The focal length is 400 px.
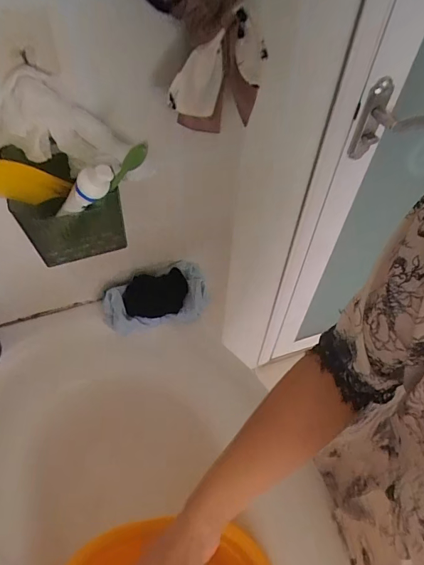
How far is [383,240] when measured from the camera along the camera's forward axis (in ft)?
3.552

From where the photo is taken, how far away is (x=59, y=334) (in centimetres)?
63.9

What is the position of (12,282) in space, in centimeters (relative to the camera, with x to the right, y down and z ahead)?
(-29.3, -0.1, 59.1)

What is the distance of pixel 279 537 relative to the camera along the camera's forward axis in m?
0.510

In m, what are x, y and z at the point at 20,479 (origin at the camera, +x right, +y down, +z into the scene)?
(-0.315, 0.323, 0.661)

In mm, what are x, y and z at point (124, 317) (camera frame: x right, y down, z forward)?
(-137, 55, 630)

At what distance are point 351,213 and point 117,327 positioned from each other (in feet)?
2.065

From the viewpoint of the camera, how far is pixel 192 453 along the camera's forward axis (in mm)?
718

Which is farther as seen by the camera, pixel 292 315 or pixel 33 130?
pixel 292 315

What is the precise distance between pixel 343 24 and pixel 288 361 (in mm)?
1254

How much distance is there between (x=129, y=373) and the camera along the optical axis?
26.36 inches

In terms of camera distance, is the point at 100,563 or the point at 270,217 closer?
the point at 100,563

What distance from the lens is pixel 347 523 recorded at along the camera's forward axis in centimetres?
44.5

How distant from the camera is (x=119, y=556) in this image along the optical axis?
0.494m

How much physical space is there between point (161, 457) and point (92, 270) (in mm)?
350

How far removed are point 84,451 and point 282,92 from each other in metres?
0.652

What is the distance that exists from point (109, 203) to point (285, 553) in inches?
18.59

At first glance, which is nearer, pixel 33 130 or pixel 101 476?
pixel 33 130

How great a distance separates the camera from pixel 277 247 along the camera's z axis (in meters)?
0.958

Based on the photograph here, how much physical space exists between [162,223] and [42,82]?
0.364 metres

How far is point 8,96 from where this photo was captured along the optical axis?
40.1cm

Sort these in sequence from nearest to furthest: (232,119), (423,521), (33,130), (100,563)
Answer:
(423,521), (33,130), (100,563), (232,119)

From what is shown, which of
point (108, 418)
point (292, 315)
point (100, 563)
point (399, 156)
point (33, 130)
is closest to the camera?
point (33, 130)
